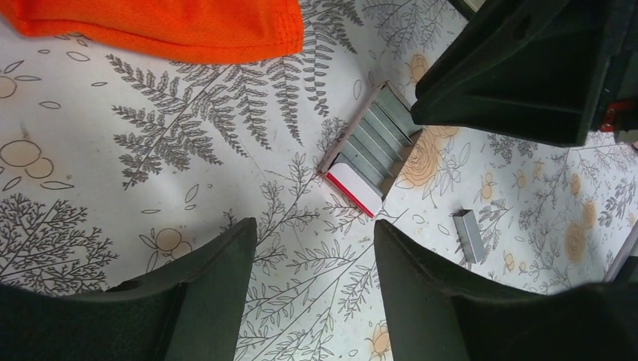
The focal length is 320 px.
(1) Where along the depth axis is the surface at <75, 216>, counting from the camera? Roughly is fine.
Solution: 5 inches
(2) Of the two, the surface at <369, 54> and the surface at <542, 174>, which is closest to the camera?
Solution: the surface at <369, 54>
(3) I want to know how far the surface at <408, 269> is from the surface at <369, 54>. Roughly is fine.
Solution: 6 inches
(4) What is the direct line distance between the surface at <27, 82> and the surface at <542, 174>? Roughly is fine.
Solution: 14 inches
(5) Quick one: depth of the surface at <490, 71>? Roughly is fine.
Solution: 6 inches
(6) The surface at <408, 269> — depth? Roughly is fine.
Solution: 4 inches
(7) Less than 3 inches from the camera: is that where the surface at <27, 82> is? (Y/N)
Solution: N
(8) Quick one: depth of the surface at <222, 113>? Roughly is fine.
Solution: 6 inches
